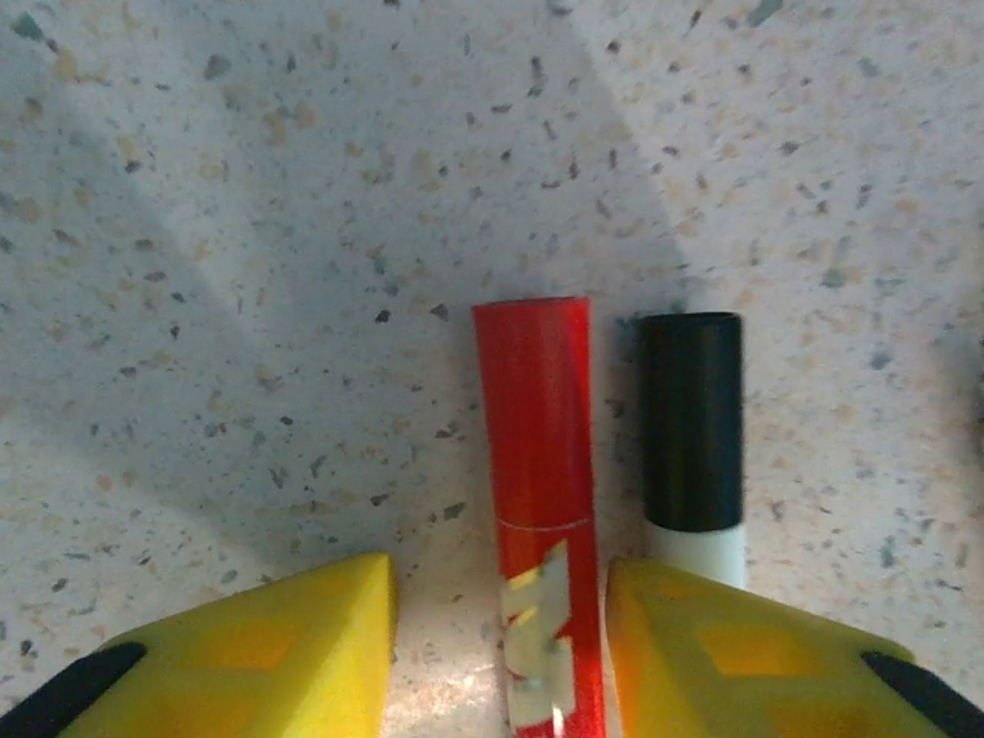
The black cap at (691, 415) less wide than 4 cm?
[1] No [2] Yes

[2]

How long is the black cap at (691, 415), as best you can tell?
[1] 6.7 cm [2] 3.1 cm

[2]

From where this photo was taken, how far away is the black cap at (691, 415)?
[1] 5.3 cm [2] 8.5 cm [3] 3.3 cm

[2]

Could you estimate how far the red cap at (531, 415) is from the camera?
[1] 5.1 cm [2] 8.0 cm [3] 12.6 cm

[2]

need distance the black cap at (691, 415) to the red cap at (531, 415)
Use centimetres.

2.3 cm

